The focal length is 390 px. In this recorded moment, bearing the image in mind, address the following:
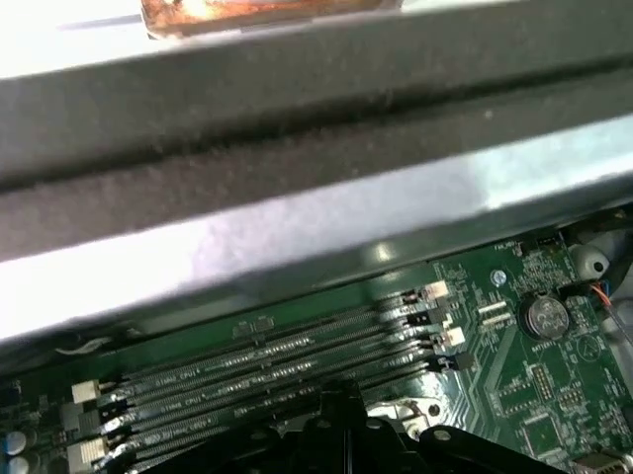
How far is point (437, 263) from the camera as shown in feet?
0.620

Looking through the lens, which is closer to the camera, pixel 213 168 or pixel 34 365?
pixel 213 168

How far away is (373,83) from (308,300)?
0.150 m

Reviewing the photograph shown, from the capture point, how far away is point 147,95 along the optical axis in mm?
29

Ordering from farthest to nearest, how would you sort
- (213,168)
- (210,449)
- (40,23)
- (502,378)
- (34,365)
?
(40,23) > (502,378) > (34,365) > (210,449) > (213,168)

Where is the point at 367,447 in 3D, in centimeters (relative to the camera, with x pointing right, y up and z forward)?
(1.2, -5.1, 9.6)

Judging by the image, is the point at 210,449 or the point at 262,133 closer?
the point at 262,133

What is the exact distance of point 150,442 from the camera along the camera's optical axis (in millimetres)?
154

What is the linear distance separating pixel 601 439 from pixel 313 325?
5.63 inches

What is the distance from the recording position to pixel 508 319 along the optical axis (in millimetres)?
186

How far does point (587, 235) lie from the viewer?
0.215 meters

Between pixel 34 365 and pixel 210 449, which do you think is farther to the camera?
pixel 34 365

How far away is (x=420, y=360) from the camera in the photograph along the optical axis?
0.559ft

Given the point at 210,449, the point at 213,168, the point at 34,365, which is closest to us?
the point at 213,168

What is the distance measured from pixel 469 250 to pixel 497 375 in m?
0.059

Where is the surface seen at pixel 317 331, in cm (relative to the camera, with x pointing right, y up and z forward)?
(0.1, -4.0, 17.3)

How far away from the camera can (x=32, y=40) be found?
21.5cm

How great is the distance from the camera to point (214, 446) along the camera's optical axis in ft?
0.313

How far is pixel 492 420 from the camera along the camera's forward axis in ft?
0.569

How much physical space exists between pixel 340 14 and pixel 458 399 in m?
0.227

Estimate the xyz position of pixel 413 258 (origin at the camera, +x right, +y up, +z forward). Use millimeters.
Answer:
(44, -8, 176)
